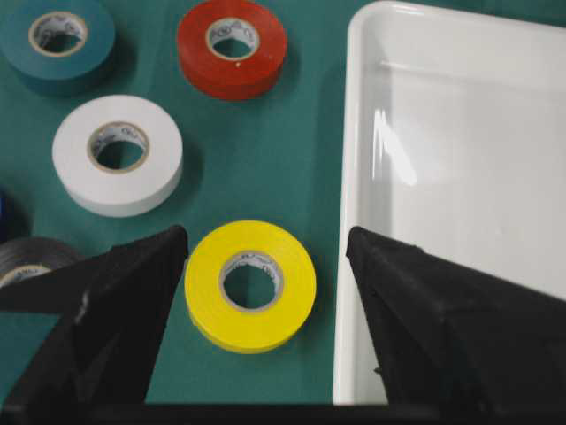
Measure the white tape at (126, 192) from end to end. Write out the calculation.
Real size: about 7.5 cm
Edges: (53, 156), (181, 156)
Size in pixels = 181 - 53 = 128 px
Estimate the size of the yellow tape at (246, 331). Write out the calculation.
Real size: about 7.6 cm
Edges: (250, 220), (250, 352)
Size in pixels = 352 - 220 = 132 px
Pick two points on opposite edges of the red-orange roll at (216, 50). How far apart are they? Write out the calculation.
Real size: about 7.1 cm
Edges: (178, 50), (286, 50)
Size in pixels = 286 - 178 = 108 px
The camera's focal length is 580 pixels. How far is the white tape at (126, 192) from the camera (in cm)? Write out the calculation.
Distance from the camera = focal length * real size / size in pixels = 580 * 7.5 / 128 = 34.0 cm
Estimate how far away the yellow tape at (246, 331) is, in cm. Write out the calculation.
Distance from the camera = focal length * real size / size in pixels = 580 * 7.6 / 132 = 33.4 cm
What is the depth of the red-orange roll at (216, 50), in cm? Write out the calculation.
Distance from the camera = focal length * real size / size in pixels = 580 * 7.1 / 108 = 38.1 cm
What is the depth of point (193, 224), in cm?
35.3
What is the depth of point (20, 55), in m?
0.358
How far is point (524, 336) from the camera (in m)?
0.082
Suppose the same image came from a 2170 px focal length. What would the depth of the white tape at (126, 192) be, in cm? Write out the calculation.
Distance from the camera = focal length * real size / size in pixels = 2170 * 7.5 / 128 = 127.1 cm
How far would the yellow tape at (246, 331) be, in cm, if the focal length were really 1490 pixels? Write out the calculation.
Distance from the camera = focal length * real size / size in pixels = 1490 * 7.6 / 132 = 85.8 cm
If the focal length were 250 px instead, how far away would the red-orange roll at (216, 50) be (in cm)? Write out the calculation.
Distance from the camera = focal length * real size / size in pixels = 250 * 7.1 / 108 = 16.4 cm
